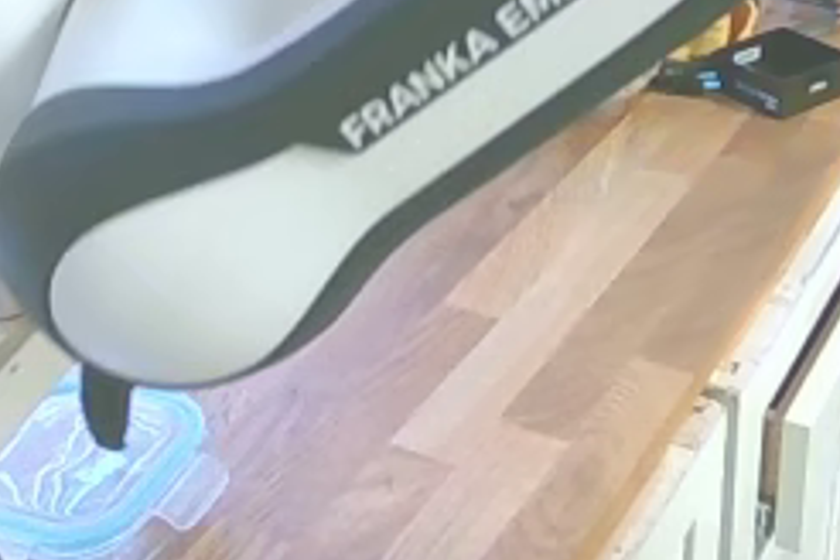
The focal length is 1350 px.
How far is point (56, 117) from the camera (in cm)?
35.3
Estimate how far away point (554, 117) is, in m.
0.341
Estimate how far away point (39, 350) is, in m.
0.532
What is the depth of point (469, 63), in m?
0.327
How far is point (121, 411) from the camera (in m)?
0.636
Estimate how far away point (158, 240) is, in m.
0.341
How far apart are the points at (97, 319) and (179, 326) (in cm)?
2.1
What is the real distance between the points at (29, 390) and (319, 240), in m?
0.237
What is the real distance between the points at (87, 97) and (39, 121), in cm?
1.6
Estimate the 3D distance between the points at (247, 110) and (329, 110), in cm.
2.1
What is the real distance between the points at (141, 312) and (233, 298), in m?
0.024
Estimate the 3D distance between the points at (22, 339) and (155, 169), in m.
0.214
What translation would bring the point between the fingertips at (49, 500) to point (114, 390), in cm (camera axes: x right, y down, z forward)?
3.0, -5.0, 0.1
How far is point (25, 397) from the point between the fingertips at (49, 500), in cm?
11.0
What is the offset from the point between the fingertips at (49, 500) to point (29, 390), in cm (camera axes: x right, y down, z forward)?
1.7, -6.6, -8.7
